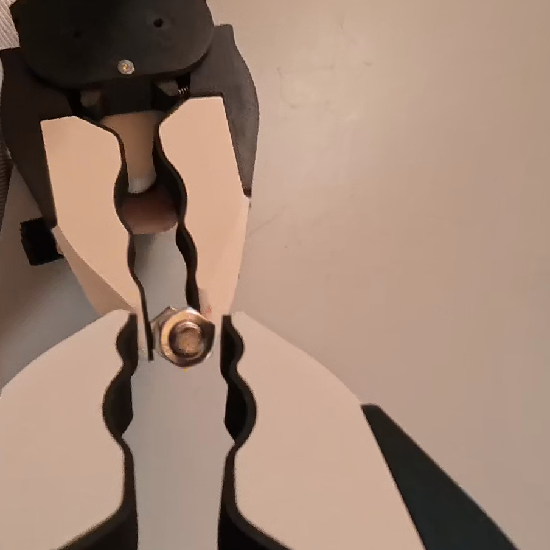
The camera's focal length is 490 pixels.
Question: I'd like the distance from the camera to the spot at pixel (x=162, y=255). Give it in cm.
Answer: 30.3

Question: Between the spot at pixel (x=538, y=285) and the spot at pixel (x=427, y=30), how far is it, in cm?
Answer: 20.1

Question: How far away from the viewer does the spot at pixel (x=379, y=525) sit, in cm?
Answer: 7.2

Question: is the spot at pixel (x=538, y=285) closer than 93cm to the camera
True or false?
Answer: true

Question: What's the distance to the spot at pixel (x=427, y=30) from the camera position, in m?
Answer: 0.416

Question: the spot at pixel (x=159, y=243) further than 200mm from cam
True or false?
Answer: true

